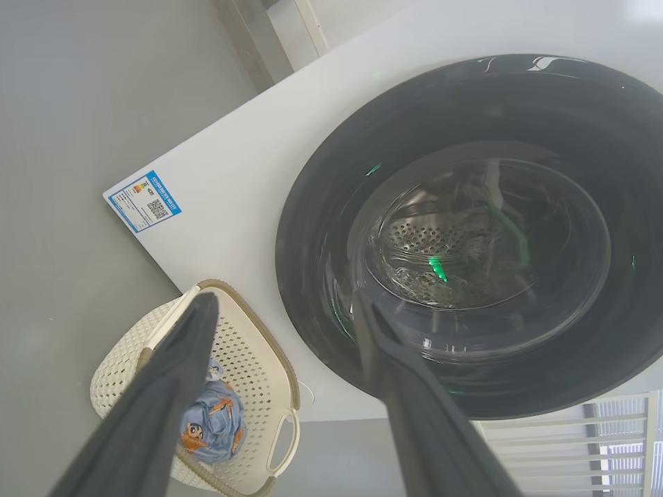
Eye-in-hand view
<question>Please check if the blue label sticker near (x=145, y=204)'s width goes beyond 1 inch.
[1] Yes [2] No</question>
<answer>1</answer>
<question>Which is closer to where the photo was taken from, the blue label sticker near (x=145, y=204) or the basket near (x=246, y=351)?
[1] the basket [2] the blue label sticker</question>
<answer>2</answer>
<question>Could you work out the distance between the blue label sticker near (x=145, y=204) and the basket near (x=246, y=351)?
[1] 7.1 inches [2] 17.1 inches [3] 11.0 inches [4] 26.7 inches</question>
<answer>3</answer>
